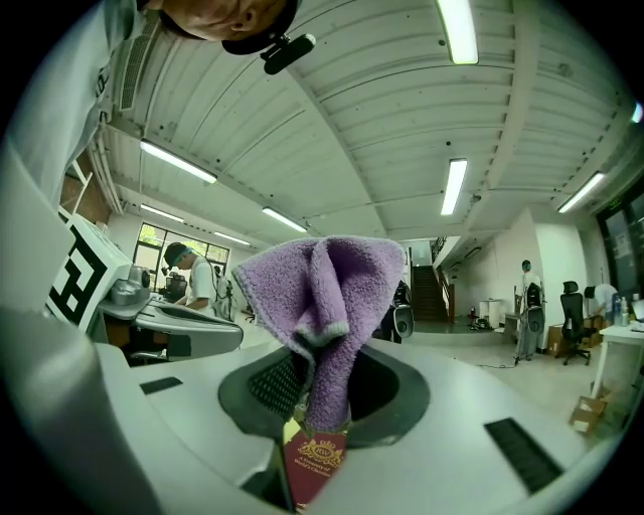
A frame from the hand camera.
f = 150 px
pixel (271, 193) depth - 10 feet
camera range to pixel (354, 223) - 13 feet
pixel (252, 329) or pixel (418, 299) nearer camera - pixel (252, 329)
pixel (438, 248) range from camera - 15 feet
